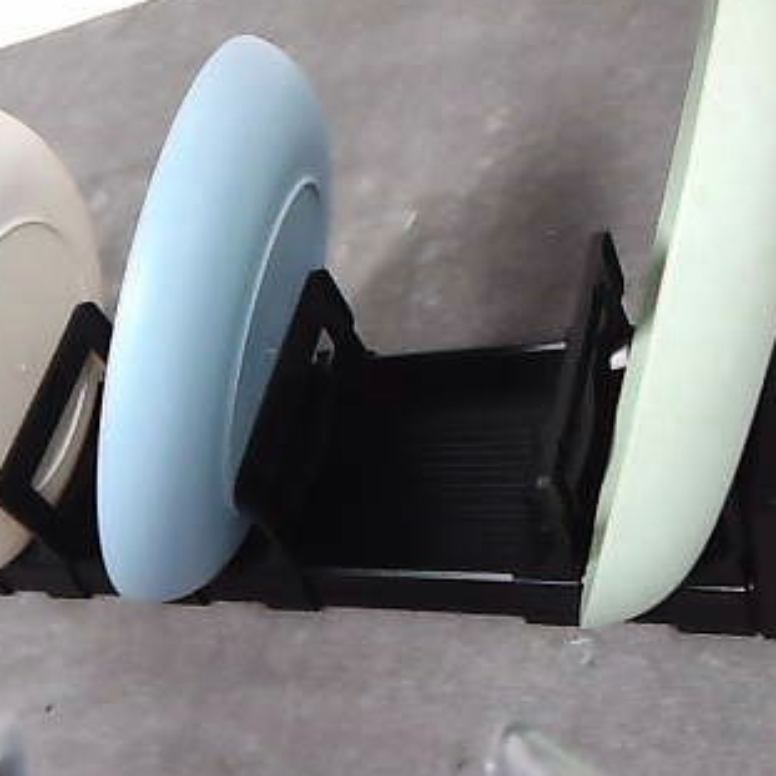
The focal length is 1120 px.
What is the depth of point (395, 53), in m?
0.611
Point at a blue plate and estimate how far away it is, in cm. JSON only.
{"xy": [233, 225], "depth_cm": 32.0}
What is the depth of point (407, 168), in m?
0.556
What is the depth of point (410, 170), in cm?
55.6
